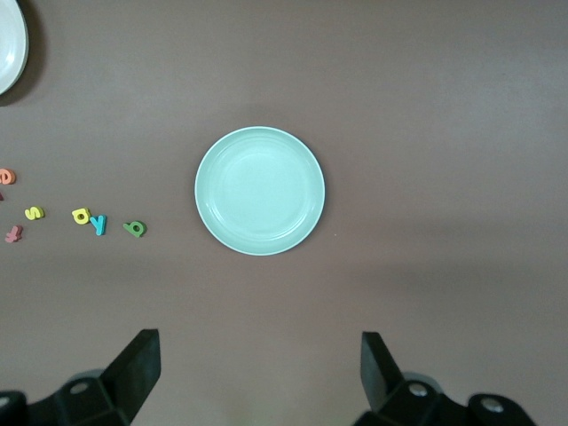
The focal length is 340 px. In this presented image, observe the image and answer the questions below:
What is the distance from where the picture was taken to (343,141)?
526mm

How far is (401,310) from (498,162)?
0.280 metres

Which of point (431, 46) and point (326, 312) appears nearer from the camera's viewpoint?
point (431, 46)

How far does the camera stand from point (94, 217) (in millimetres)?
564

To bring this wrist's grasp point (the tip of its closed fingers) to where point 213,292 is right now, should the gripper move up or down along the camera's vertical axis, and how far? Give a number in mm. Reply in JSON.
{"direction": "down", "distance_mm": 74}

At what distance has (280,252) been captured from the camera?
54.2 cm

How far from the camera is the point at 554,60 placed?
0.490m

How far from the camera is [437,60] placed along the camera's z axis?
1.630 ft

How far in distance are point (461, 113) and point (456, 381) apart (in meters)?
0.458

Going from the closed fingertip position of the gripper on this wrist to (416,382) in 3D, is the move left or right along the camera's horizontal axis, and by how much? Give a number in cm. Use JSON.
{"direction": "right", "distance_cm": 5.2}

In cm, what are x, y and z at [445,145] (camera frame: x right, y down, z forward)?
(24.2, -10.4, 52.2)

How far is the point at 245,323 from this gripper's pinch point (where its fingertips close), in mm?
457

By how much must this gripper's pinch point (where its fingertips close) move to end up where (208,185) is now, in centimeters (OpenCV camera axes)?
(-11.1, -10.4, 37.2)

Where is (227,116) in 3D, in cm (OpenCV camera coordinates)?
(-9.0, -15.0, 52.5)

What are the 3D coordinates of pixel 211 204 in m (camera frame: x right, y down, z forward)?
(-0.118, -0.016, 0.544)

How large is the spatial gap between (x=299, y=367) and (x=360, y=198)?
12.64 inches

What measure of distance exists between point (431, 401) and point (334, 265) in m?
0.472

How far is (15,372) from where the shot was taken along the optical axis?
0.637 metres

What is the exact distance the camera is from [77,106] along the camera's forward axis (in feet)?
1.744

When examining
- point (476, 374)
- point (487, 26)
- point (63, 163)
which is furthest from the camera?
point (476, 374)

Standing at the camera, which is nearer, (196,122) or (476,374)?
(196,122)

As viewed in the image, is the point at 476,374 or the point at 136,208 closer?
the point at 136,208

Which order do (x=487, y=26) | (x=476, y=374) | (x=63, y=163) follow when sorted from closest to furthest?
(x=487, y=26) → (x=63, y=163) → (x=476, y=374)

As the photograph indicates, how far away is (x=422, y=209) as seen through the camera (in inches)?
21.39

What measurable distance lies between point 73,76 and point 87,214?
21.5cm

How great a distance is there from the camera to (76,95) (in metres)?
0.528

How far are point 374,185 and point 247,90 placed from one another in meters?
0.243
